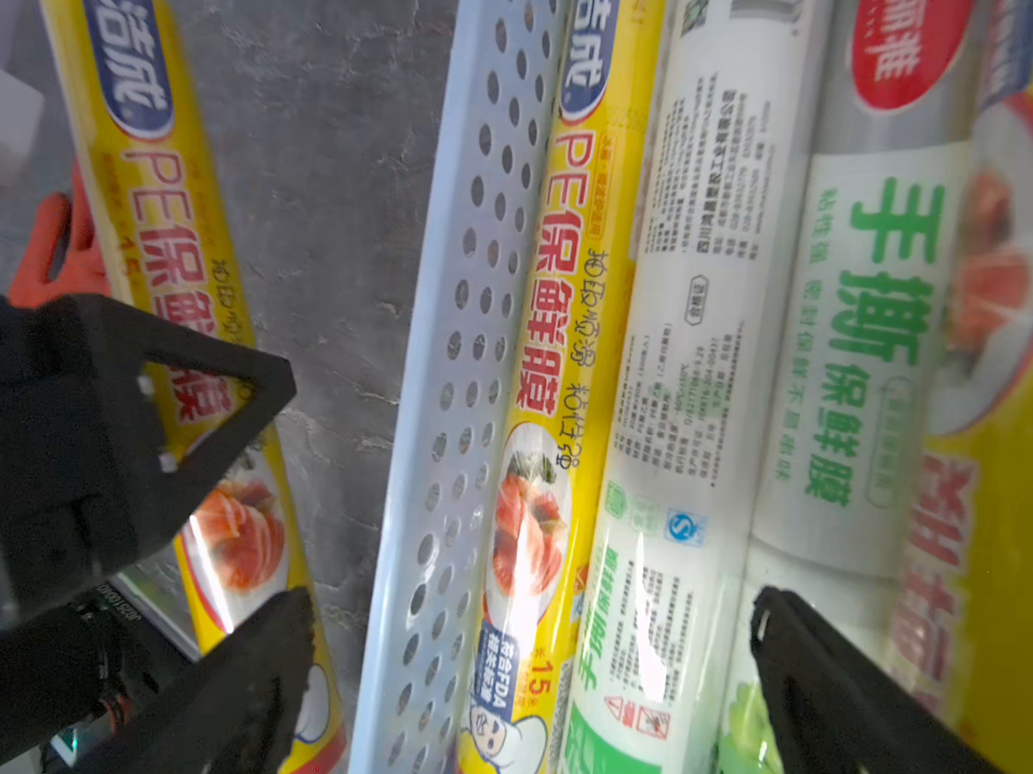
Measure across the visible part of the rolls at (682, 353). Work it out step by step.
Real span ≈ 4.2 cm
Edges: (625, 345), (774, 368)
Span in pixels = √((774 - 625)² + (368 - 345)²) = 151 px
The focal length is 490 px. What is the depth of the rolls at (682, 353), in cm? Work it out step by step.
Distance from the camera = focal length × real span / span in pixels = 490 × 4.2 / 151 = 13.6 cm
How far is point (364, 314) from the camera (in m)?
0.238
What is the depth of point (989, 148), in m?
0.108
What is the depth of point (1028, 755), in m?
0.089
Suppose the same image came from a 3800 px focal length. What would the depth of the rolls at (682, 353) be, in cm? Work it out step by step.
Distance from the camera = focal length × real span / span in pixels = 3800 × 4.2 / 151 = 105.7 cm
